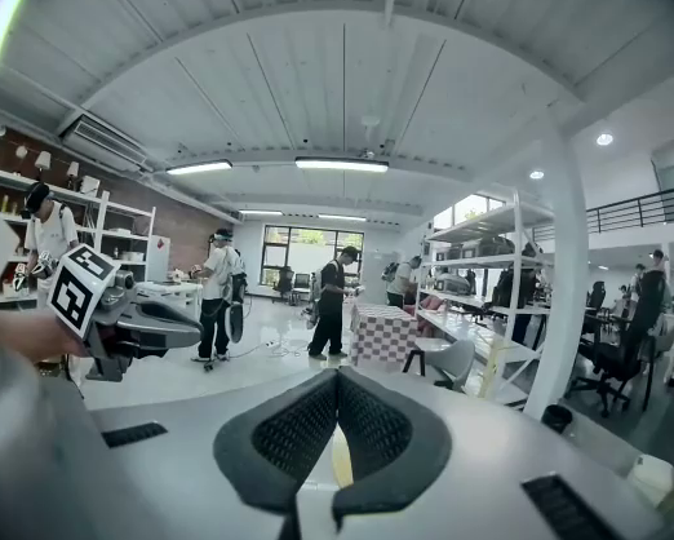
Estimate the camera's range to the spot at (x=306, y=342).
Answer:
301.5 centimetres
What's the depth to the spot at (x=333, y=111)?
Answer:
179.1 centimetres
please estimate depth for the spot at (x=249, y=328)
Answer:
331.1 centimetres
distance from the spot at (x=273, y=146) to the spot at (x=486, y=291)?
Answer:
812.4 centimetres
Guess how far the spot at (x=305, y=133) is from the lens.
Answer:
221.1 centimetres
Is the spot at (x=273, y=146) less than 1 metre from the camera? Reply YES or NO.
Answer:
NO
